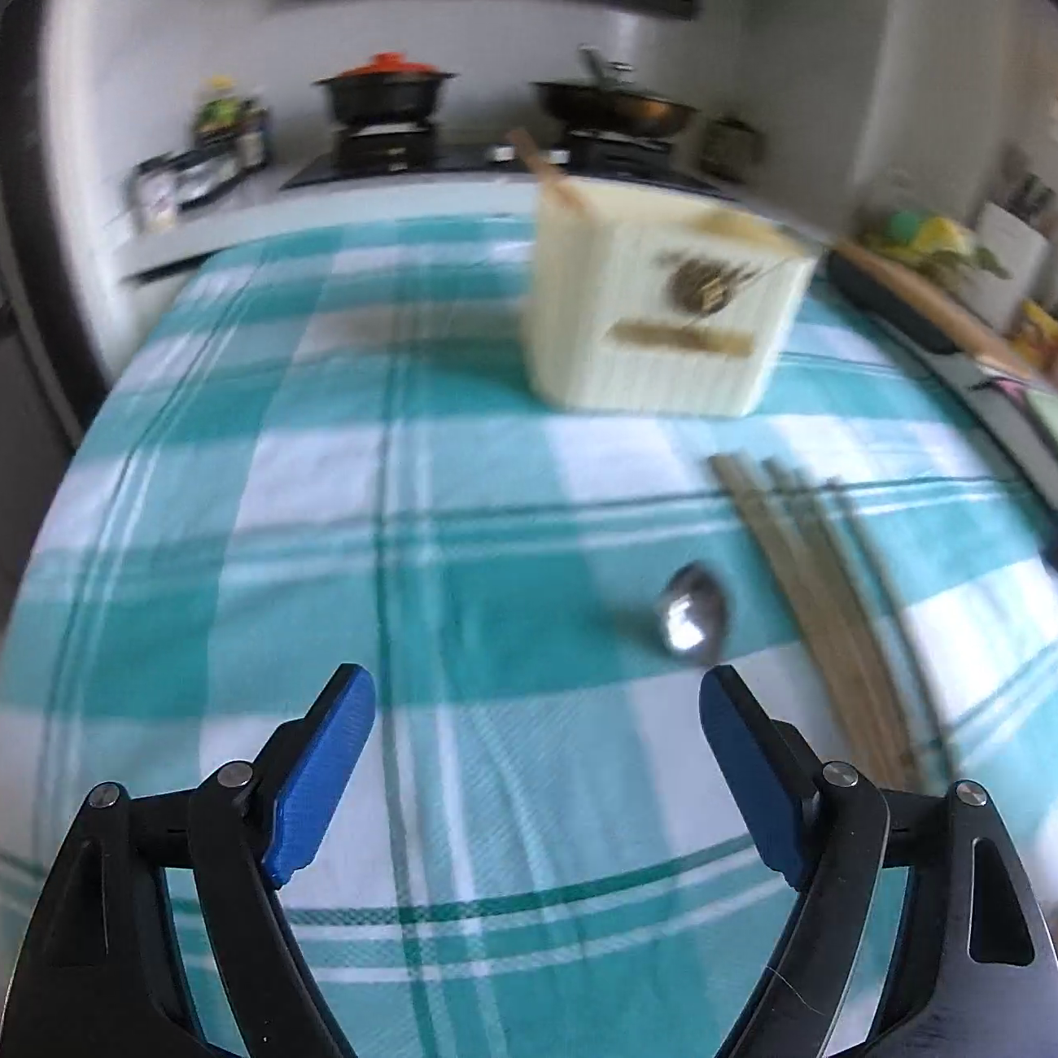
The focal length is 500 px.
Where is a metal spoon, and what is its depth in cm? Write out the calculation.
Pixel: (693, 611)
Endpoints: (692, 561), (692, 663)
Apparent size = 663 − 561 = 102 px
Physical size ≈ 4.5 cm
Depth = focal length × physical size ÷ apparent size = 500 × 4.5 ÷ 102 = 22.1 cm
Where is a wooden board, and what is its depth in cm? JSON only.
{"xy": [937, 306], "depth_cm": 45.1}
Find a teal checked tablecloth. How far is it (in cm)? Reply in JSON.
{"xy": [376, 505], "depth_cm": 24.8}
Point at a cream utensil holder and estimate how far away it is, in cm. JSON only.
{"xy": [661, 302], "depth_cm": 25.4}
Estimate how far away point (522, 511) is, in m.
0.255
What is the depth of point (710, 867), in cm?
15.1
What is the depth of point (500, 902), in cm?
14.0
